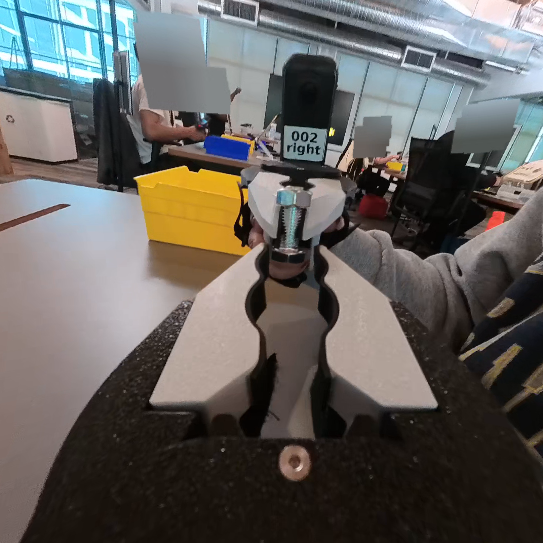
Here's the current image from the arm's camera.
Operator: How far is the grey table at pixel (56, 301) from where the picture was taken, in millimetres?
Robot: 308
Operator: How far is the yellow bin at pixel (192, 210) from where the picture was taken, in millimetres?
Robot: 444
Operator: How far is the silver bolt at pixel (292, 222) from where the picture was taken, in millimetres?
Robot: 131
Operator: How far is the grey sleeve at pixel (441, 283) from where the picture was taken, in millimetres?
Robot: 332
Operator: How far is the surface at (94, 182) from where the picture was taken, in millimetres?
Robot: 3303
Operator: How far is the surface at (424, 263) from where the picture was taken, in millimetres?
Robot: 350
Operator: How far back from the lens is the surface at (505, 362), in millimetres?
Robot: 215
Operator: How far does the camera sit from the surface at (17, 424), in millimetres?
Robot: 191
